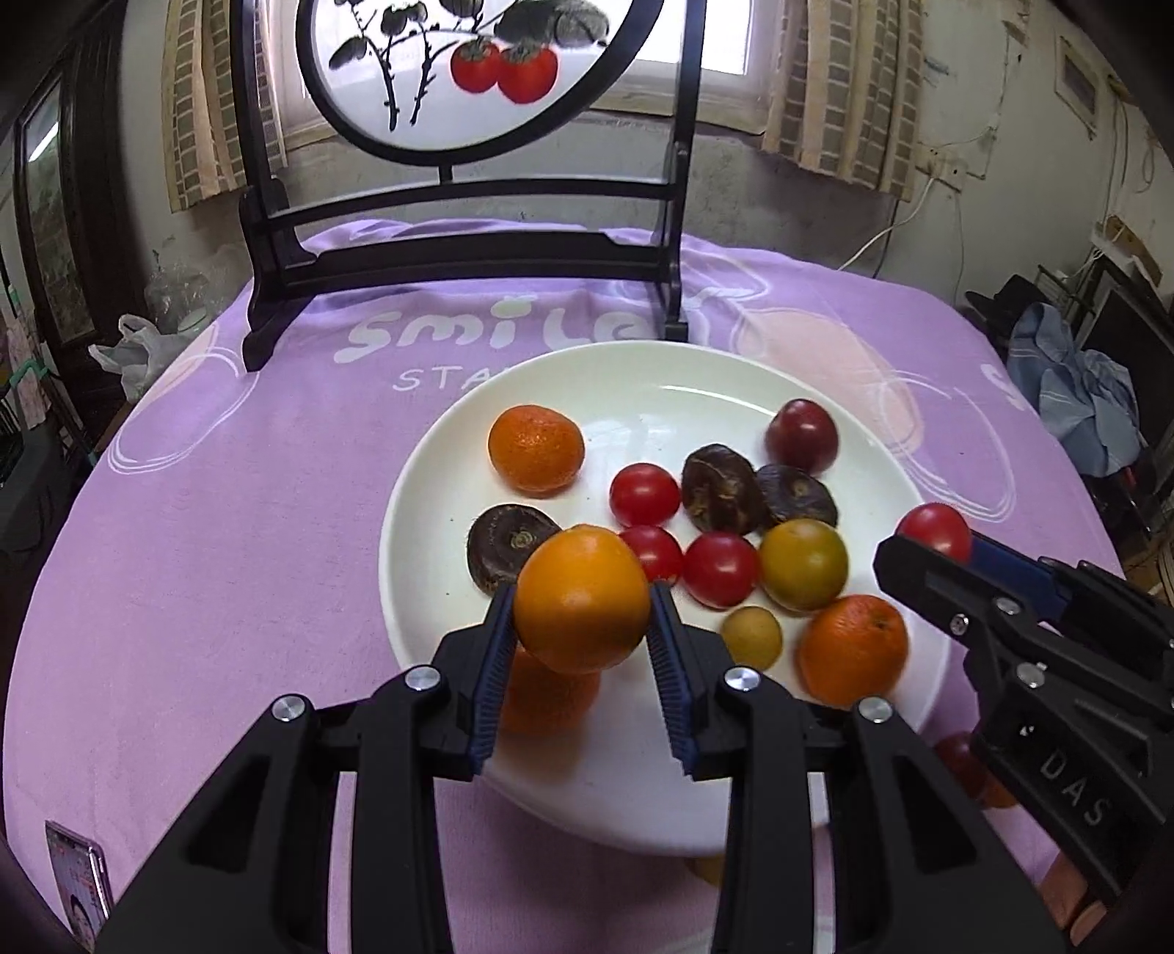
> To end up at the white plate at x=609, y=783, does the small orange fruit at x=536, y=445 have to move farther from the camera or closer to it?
Closer.
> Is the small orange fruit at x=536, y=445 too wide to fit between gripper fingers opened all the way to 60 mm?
No.
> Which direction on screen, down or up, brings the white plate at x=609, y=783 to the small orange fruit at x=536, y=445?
Up.
